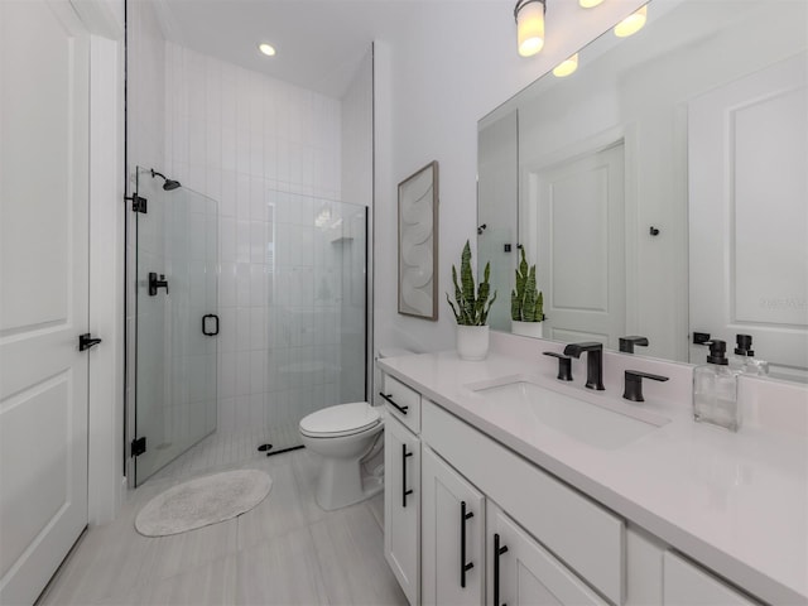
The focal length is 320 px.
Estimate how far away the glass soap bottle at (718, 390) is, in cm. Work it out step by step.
Edge pixels: (715, 339), (715, 425)
Physical span ≈ 18.3 cm
Span in the image = 425 − 339 = 86 px
Distance from the camera = focal length × physical span / span in the image = 320 × 18.3 / 86 = 68.1 cm
